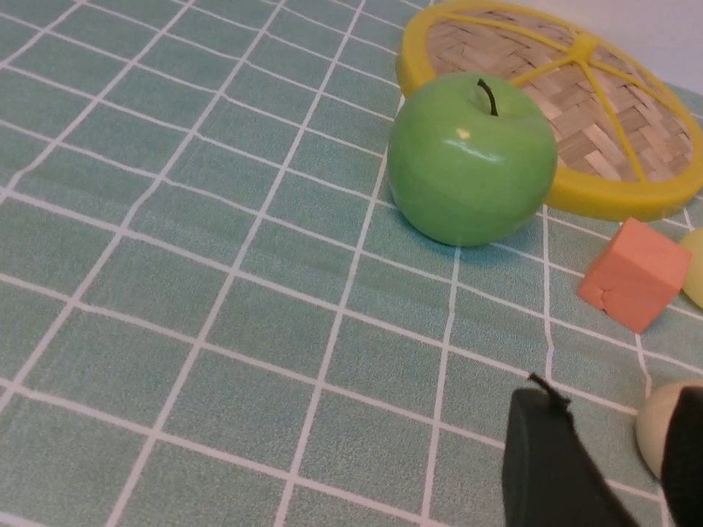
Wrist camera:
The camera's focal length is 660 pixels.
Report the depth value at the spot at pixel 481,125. 28.8 centimeters
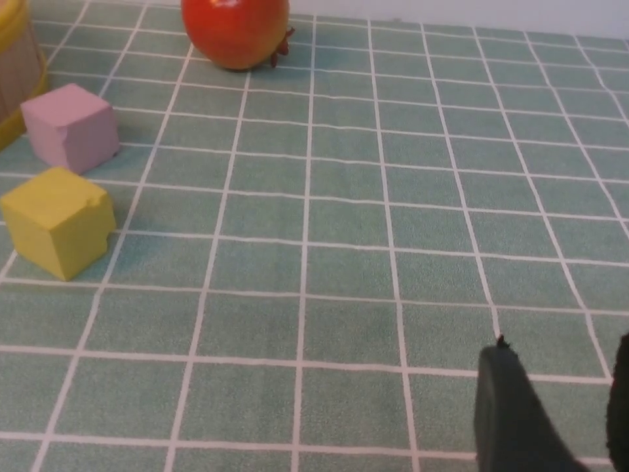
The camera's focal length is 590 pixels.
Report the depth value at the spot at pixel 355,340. 27.5 centimeters
